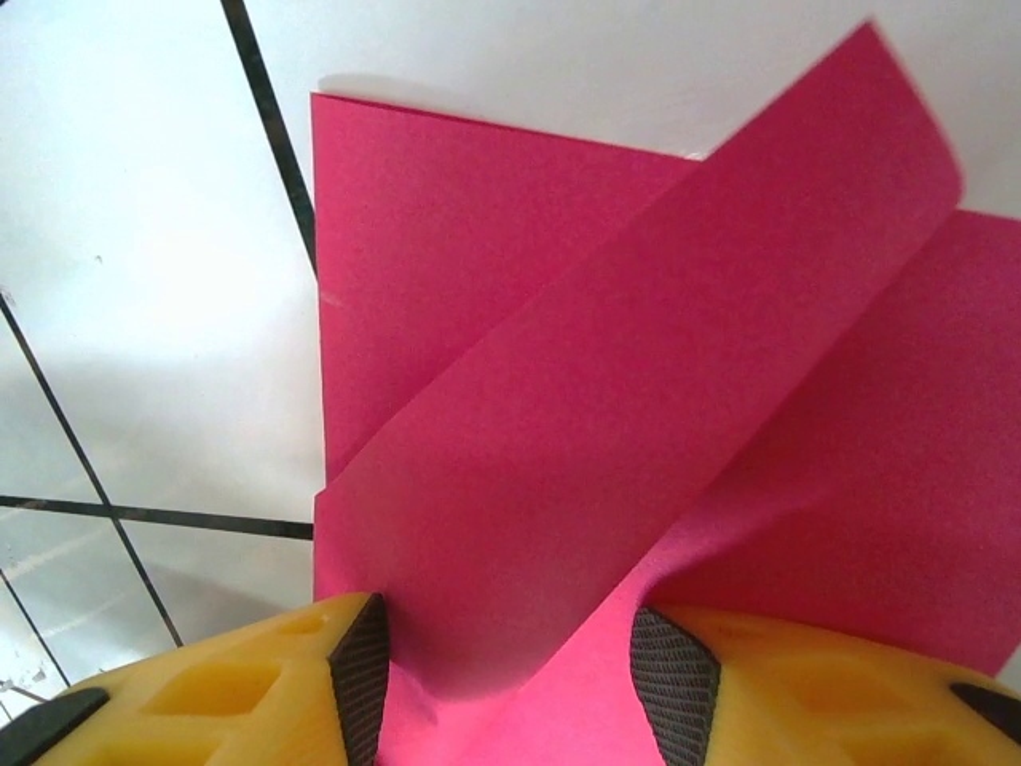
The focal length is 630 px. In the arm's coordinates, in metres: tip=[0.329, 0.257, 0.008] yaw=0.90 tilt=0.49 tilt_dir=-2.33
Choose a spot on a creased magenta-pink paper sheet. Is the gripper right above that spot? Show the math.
Creased magenta-pink paper sheet: pixel (626, 374)
Spot straight below the gripper: (523, 622)
Gap right in the picture ~ 0.014 m
Gap up in the picture ~ 0.043 m
Picture right, in the arm's axes = (cos(yaw), sin(yaw)) = (cos(0.90), sin(0.90)) = (0.622, 0.783)
Picture up, in the arm's axes = (-sin(yaw), cos(yaw)) = (-0.783, 0.622)
Move = gap right * picture right + gap up * picture up = 0.014 * (0.622, 0.783) + 0.043 * (-0.783, 0.622) = (-0.025, 0.038) m
New position = tip + move = (0.329, 0.257) + (-0.025, 0.038) = (0.304, 0.295) m
Length of the move = sqrt((-0.025)**2 + 0.038**2) = 0.045 m
Lined up (within 0.02 m)? 0.045 >= 0.02, so no
